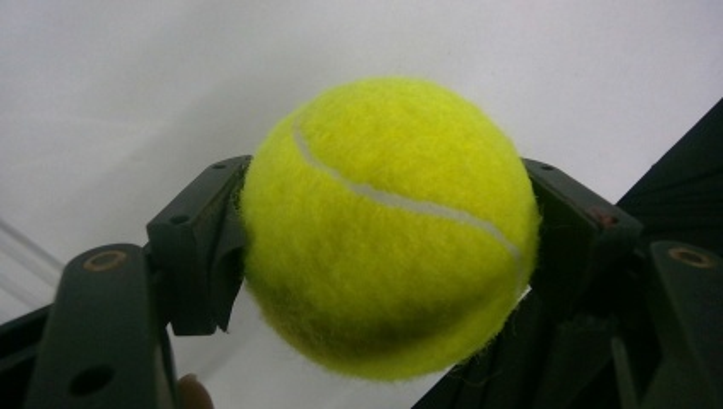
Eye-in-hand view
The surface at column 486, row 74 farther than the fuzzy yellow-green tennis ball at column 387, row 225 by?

114 mm

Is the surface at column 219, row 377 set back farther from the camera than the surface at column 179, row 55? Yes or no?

Yes

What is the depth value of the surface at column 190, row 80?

139 mm

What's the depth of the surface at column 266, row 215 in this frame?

62 mm

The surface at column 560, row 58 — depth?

179 mm

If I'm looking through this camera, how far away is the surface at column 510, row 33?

170 mm

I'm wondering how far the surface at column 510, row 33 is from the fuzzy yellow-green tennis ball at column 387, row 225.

156 mm

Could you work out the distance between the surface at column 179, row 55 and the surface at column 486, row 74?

130 mm

